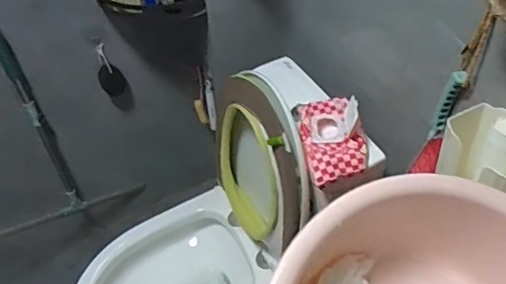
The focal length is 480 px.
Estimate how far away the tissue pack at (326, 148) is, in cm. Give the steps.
Endpoints: (323, 99), (343, 178)
Physical span ≈ 15.4 cm
Span in the image = √((343 − 323)² + (178 − 99)²) = 81 px
Depth = focal length × physical span / span in the image = 480 × 15.4 / 81 = 91.3 cm
